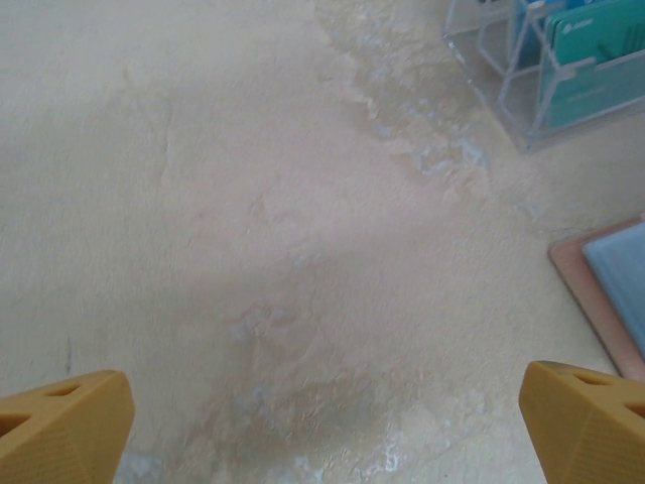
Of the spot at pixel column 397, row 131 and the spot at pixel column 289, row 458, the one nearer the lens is the spot at pixel column 289, row 458.
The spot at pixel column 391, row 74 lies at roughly 238 mm from the camera.
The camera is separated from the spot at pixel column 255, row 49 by 237 mm.
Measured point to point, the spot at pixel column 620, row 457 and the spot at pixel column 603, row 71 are 224 mm apart.
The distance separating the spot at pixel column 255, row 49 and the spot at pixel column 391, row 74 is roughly 84 mm.
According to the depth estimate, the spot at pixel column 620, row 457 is 65 mm from the camera.
